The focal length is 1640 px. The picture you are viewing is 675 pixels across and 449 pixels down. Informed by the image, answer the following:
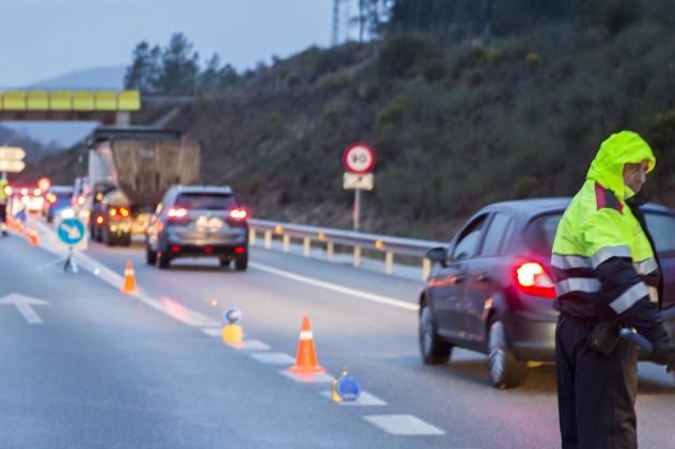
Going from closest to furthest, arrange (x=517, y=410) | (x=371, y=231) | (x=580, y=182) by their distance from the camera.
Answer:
(x=517, y=410), (x=580, y=182), (x=371, y=231)

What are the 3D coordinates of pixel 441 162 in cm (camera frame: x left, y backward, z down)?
(-356, -5631, -212)

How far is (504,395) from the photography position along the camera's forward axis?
13317 millimetres

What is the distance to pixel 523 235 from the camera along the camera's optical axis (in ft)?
44.7

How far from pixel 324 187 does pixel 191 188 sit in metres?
33.2

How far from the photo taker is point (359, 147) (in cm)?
3925

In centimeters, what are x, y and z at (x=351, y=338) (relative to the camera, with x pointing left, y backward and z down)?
(-16, -1827, 127)

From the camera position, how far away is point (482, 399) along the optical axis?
42.7ft

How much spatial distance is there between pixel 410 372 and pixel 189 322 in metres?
5.61

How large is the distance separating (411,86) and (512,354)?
66406mm

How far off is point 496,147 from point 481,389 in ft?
130

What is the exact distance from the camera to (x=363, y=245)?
34.6m

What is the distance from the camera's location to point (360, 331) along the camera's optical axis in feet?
63.2

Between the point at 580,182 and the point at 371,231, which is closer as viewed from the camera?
the point at 580,182

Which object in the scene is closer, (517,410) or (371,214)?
(517,410)

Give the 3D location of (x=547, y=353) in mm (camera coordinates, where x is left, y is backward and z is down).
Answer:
(-1684, -13181, 1037)

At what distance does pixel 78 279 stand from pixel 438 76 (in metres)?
52.8

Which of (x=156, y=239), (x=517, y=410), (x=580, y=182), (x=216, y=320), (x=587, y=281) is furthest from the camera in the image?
(x=580, y=182)

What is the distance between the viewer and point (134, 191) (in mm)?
43488

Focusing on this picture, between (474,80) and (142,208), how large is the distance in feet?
104

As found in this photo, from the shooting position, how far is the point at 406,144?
211 feet

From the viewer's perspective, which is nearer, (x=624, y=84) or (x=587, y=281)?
(x=587, y=281)

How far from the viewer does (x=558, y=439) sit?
35.3 ft
